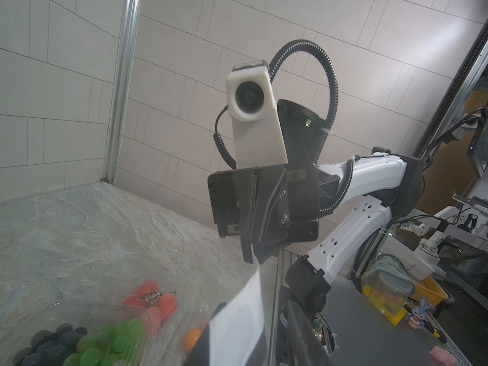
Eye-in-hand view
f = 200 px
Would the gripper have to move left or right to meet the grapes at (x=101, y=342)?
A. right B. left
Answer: B. left
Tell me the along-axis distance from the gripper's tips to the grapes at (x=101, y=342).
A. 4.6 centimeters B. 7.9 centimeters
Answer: B. 7.9 centimeters
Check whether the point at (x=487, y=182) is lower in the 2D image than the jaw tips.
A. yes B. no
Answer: B. no
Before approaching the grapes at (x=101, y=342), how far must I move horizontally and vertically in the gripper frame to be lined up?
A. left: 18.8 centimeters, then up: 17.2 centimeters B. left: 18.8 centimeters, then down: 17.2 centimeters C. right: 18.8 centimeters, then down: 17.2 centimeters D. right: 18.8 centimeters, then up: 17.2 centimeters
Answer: B. left: 18.8 centimeters, then down: 17.2 centimeters
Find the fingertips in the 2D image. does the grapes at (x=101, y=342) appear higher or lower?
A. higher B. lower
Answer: B. lower
